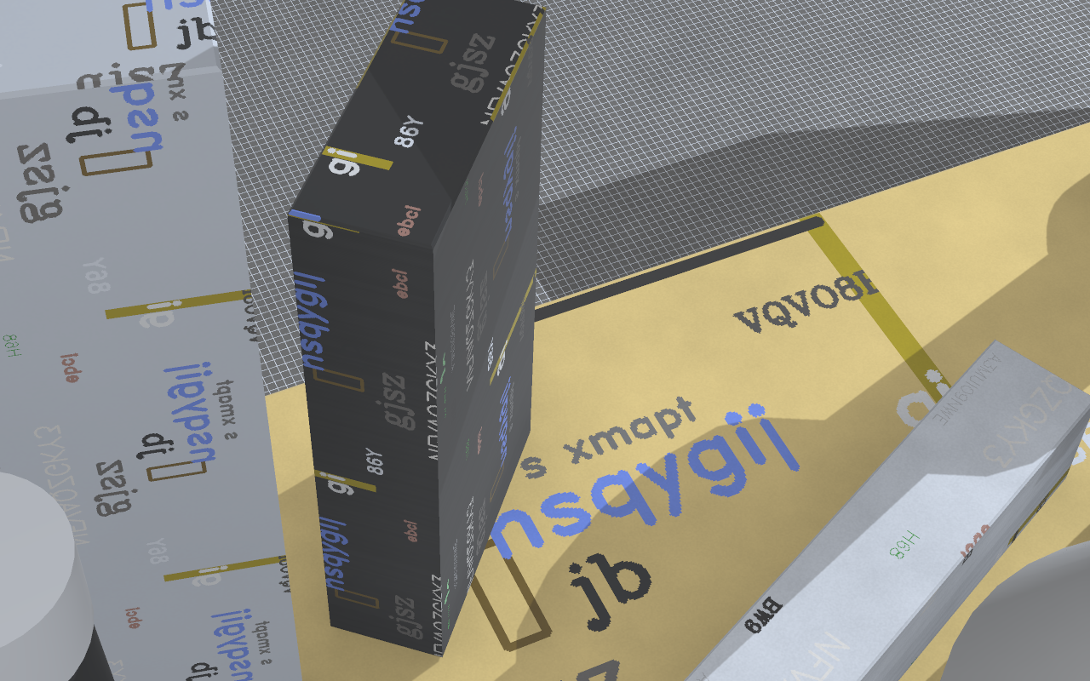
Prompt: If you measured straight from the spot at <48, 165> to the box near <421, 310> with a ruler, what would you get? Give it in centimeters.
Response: 14.3 centimetres

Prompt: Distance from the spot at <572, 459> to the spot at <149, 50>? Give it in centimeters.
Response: 33.0 centimetres

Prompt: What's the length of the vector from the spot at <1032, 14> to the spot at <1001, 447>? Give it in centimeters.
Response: 164.1 centimetres

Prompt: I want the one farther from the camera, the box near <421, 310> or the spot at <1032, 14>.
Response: The spot at <1032, 14>

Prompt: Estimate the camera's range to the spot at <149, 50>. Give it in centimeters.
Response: 33.4 centimetres

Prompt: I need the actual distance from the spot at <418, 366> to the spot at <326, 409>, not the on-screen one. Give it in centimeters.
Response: 3.9 centimetres

